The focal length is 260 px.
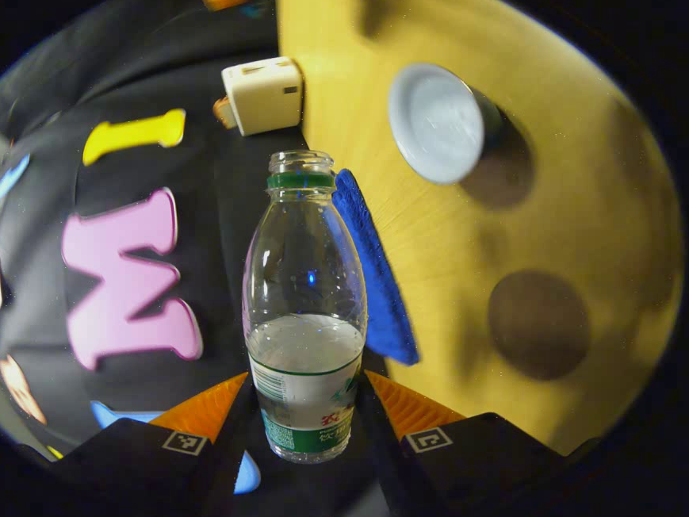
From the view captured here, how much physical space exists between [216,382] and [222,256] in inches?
9.87

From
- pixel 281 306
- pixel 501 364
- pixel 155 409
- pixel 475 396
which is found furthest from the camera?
pixel 155 409

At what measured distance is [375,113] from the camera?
0.26m

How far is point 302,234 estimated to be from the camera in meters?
0.10

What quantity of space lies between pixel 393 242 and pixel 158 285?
0.38 m

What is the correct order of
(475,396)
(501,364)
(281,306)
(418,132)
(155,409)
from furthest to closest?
(155,409)
(475,396)
(501,364)
(418,132)
(281,306)

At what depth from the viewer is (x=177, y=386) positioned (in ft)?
1.02

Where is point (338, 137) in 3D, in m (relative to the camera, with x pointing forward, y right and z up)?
(0.391, -0.003, 0.232)

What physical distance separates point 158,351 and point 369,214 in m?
0.42

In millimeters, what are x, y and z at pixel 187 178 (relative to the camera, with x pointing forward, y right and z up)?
(430, -314, 189)

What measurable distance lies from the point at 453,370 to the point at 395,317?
0.381 feet

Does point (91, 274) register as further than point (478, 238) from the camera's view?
Yes

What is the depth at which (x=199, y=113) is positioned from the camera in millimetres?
483

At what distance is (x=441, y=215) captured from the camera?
203 millimetres

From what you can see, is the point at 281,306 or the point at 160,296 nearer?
the point at 281,306

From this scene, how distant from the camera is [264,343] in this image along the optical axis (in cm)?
9.9

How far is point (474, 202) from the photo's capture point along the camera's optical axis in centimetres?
15.9

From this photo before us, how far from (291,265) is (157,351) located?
0.40m

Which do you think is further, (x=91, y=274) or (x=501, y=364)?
(x=91, y=274)

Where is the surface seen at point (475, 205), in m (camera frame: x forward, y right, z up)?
(0.159, 0.093, 0.041)

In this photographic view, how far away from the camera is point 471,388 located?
0.20 m

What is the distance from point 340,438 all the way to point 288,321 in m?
0.10

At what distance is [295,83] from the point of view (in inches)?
15.90
